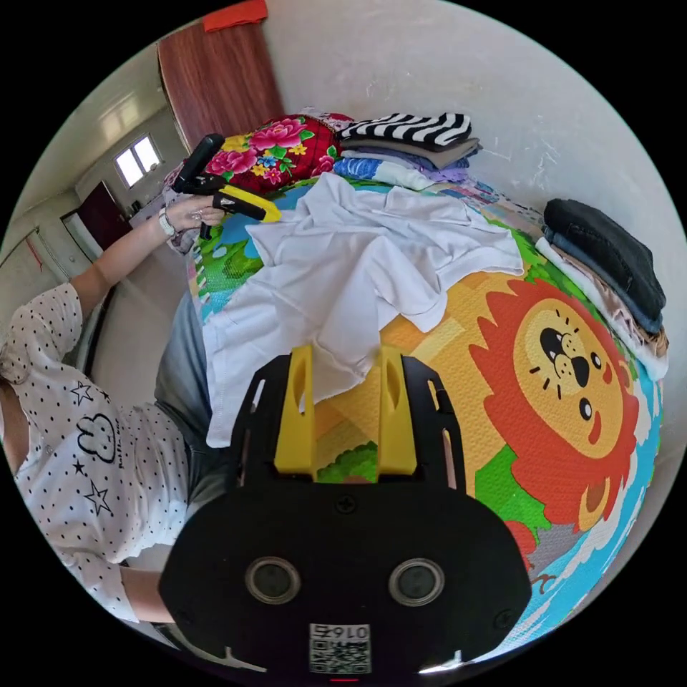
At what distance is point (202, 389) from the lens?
1.852 ft

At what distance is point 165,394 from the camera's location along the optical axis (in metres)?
0.474

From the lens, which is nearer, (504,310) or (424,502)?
(424,502)

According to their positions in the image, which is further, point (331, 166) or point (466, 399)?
point (331, 166)

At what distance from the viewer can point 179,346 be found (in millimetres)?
527

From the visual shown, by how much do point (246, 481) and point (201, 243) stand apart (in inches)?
35.13

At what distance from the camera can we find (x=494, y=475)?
164 millimetres

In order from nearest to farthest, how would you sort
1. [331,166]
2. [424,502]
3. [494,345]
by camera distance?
[424,502] → [494,345] → [331,166]

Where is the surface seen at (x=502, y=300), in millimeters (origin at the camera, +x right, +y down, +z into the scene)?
(277, -83, 283)

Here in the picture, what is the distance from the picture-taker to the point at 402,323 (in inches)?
11.12

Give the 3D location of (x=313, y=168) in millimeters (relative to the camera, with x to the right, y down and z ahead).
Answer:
(-155, -880, 748)

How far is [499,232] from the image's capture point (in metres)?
0.328

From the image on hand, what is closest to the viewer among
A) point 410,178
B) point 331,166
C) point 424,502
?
point 424,502

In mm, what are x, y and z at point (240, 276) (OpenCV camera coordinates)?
(-251, -172, 429)

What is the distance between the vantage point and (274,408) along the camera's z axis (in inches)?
3.04

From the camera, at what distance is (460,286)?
0.305 meters

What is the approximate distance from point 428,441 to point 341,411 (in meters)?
0.178

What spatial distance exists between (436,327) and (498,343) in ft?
0.327

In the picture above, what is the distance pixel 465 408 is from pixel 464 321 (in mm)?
134

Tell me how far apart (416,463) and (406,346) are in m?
0.219

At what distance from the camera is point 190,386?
52.9 cm

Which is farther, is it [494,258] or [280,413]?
[494,258]

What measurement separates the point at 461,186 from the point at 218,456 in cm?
145.0
